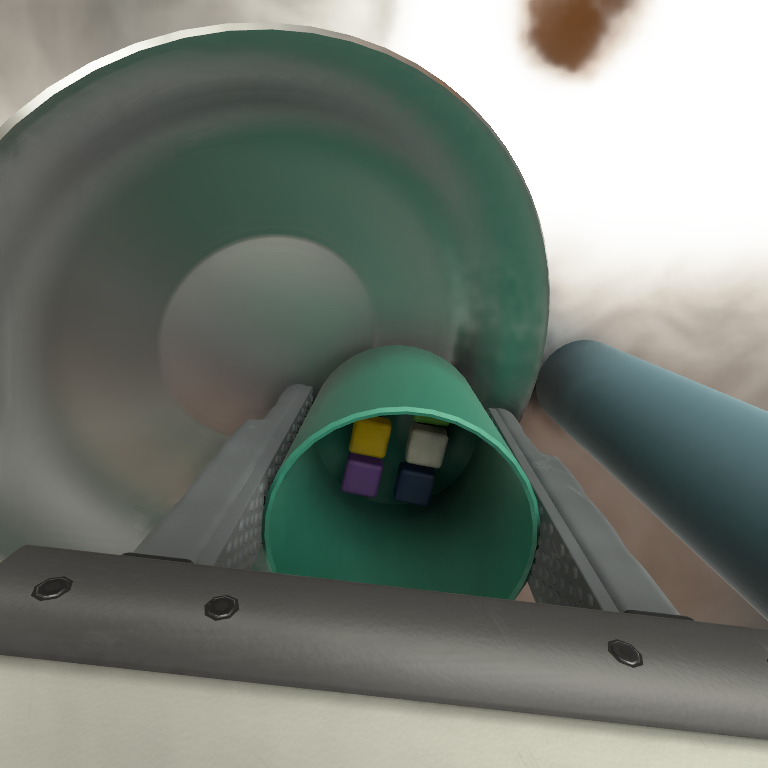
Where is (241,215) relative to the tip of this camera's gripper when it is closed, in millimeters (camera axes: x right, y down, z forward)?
(-55, -75, -45)

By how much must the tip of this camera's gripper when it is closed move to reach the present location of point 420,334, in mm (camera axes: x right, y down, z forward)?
(11, -40, 8)

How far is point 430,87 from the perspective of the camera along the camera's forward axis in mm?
128

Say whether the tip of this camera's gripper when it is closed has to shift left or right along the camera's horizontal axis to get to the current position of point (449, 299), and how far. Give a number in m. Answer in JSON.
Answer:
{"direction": "right", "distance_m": 0.023}

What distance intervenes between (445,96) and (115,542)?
0.595ft

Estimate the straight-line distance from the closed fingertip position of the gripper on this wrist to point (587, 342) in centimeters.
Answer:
9.7

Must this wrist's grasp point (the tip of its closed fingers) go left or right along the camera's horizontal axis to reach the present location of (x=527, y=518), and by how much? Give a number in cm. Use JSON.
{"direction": "right", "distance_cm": 3.4}

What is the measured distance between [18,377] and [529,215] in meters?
0.171

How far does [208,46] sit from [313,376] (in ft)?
0.412

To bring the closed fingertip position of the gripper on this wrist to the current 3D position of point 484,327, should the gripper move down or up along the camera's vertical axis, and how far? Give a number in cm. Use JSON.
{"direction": "up", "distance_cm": 4.2}

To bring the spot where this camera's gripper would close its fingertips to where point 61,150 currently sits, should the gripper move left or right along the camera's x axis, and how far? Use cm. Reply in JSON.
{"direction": "left", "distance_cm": 8.1}

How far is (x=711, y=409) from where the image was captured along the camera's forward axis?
0.438 feet

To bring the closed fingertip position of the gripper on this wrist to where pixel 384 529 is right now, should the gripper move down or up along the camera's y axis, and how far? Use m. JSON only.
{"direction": "down", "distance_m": 0.044}

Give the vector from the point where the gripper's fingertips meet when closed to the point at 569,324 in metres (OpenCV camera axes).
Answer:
(0.082, -0.045, 0.015)

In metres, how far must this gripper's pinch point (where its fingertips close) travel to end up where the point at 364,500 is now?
0.040

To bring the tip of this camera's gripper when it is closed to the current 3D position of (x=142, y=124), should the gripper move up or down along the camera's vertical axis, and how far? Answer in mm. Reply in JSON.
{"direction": "up", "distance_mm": 85}

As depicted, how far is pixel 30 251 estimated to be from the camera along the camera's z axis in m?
0.127

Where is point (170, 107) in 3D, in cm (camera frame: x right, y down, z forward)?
(-5.6, -7.2, 12.2)

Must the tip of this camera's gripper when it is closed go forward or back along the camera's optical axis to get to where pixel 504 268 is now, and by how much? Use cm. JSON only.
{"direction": "back", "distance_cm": 2.1}

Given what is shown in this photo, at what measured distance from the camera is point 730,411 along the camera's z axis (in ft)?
0.426
